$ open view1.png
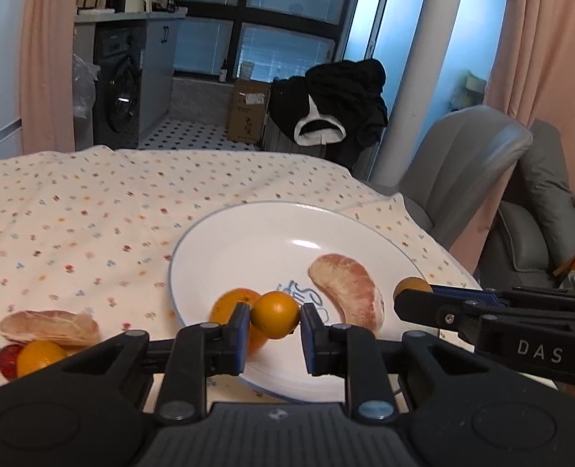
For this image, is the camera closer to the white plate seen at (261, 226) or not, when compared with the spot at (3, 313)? no
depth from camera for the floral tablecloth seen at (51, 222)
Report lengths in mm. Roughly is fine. approx. 279 mm
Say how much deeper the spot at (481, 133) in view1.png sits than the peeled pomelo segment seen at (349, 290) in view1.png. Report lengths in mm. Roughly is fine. approx. 669 mm
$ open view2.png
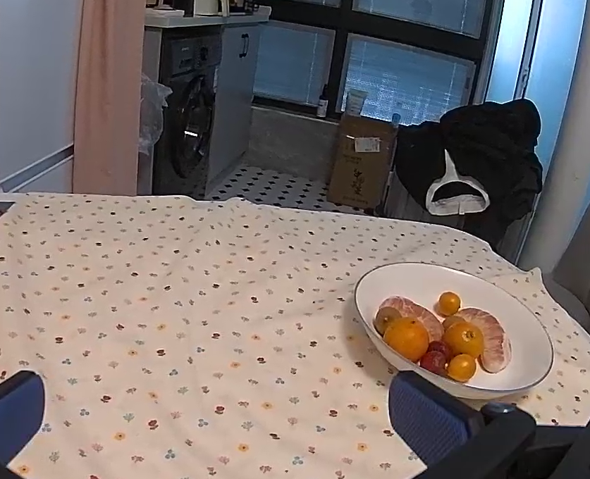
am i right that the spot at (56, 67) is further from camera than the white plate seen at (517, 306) yes
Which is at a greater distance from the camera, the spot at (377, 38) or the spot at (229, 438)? the spot at (377, 38)
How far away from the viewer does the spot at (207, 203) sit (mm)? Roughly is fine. approx. 709 mm
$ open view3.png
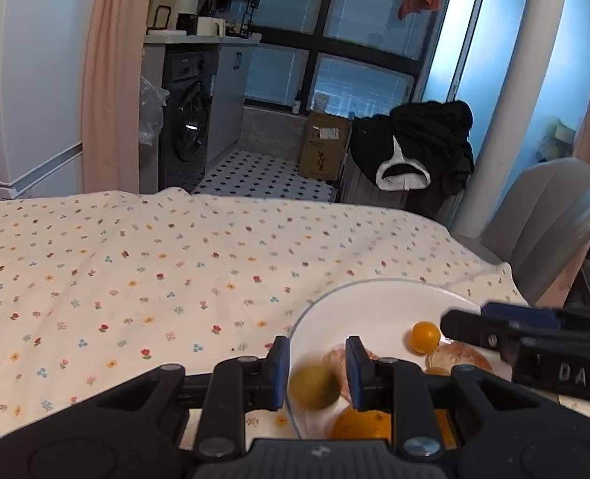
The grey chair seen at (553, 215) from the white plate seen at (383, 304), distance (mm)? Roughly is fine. approx. 938 mm
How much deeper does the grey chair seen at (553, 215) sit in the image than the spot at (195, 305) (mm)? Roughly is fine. approx. 594 mm
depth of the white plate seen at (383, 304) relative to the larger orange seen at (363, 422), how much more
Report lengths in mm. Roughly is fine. approx. 104 mm
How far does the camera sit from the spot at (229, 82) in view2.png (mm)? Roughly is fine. approx. 2446 mm
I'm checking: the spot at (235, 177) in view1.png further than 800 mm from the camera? no
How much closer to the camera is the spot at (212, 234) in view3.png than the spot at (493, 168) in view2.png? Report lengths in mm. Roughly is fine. 1005 mm
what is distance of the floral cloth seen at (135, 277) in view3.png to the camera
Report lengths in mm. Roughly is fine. approx. 282 mm
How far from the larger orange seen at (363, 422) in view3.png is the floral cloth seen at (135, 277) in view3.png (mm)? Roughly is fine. approx. 222 mm
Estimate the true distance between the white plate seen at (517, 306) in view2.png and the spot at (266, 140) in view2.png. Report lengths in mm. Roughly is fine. approx. 2647 mm
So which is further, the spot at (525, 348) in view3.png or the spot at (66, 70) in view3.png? the spot at (66, 70) in view3.png
